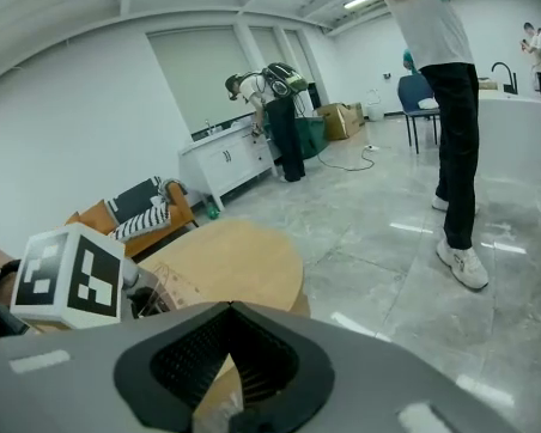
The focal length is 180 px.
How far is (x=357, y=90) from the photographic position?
12.038 feet

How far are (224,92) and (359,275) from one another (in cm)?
265.0

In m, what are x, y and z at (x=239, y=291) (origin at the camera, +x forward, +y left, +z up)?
(0.301, 0.050, -0.132)

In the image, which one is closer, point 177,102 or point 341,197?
point 341,197

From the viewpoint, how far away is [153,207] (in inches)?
56.03

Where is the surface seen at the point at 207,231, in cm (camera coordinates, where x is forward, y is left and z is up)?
(52.8, 19.1, -4.7)

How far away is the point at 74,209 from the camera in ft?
3.771

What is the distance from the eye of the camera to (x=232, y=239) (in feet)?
1.484

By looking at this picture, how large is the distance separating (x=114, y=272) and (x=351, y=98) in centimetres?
518.5

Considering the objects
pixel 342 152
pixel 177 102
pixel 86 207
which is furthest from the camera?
pixel 342 152

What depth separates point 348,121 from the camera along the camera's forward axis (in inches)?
113.38

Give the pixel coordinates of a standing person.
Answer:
(438,42)

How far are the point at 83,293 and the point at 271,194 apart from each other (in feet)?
5.767

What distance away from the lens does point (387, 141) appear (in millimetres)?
2137

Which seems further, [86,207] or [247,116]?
[247,116]

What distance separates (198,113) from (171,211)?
1472 millimetres

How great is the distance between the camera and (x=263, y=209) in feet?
5.071

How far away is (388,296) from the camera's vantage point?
61.8cm
